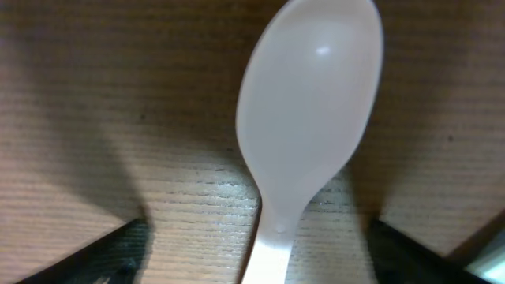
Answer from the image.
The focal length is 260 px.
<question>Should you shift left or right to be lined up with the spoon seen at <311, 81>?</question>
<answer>Right, that's it.</answer>
